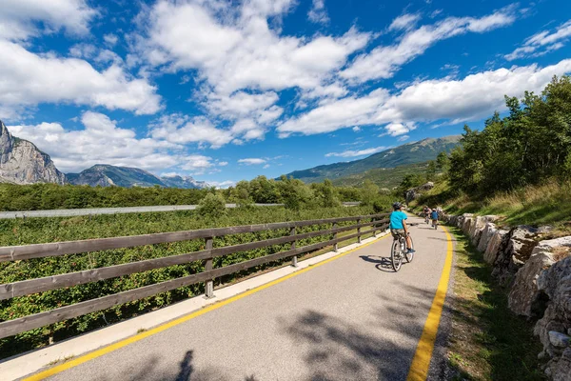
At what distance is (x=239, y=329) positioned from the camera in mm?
3623

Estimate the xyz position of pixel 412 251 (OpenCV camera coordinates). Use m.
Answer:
(3.82, 1.85, 7.48)

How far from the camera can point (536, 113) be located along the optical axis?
62.4 feet

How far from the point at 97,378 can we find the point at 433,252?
10247 millimetres

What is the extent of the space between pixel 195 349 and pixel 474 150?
40446 millimetres

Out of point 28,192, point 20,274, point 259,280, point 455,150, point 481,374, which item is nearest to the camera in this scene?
point 481,374

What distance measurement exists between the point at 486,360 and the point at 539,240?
3.78 meters

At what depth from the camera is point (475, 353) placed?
9.99 feet

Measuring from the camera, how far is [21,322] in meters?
2.73

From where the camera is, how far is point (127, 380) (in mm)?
2545

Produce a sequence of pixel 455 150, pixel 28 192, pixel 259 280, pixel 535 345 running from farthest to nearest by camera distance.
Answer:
1. pixel 28 192
2. pixel 455 150
3. pixel 259 280
4. pixel 535 345

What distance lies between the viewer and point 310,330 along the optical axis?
11.6 feet

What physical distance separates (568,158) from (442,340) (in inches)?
621

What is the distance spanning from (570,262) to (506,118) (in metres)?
37.7

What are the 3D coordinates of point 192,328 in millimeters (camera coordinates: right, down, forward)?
(-1361, 2017, 3648)

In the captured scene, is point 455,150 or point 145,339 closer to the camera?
point 145,339

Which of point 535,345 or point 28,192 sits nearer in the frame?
point 535,345

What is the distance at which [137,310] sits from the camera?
4.98 m

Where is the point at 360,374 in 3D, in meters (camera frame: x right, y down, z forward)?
(0.78, 1.93, 2.61)

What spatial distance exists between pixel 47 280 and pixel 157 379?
176 centimetres

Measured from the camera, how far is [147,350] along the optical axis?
10.1ft

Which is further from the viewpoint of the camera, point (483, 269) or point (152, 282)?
point (483, 269)

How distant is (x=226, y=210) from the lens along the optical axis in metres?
41.9
